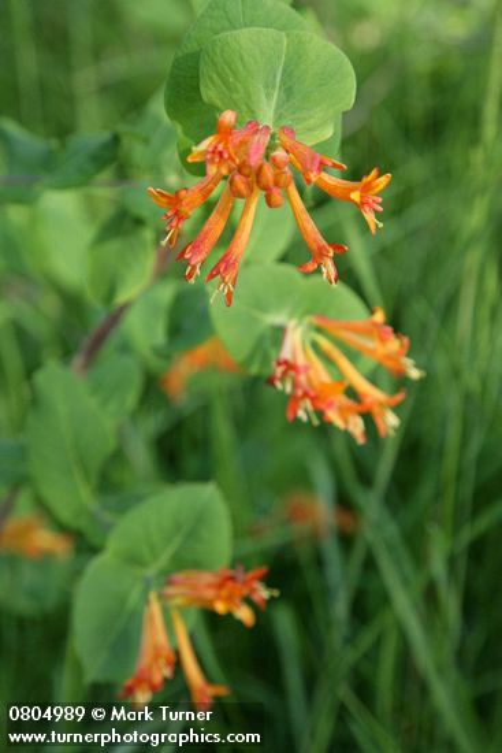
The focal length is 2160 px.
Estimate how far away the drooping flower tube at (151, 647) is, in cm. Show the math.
Opposite edges: (155, 591), (125, 698)
Actual span ~ 3.2 cm
Span in pixels = sqrt((155 - 125)**2 + (698 - 591)**2) = 111 px
Distance from the camera = focal length * actual span / span in pixels = 2160 * 3.2 / 111 = 62.3 cm
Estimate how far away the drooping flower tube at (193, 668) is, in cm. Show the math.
Opposite edges: (172, 609), (226, 695)
Actual span ~ 3.0 cm
Span in pixels = sqrt((226 - 172)**2 + (695 - 609)**2) = 102 px
Distance from the camera = focal length * actual span / span in pixels = 2160 * 3.0 / 102 = 63.5 cm
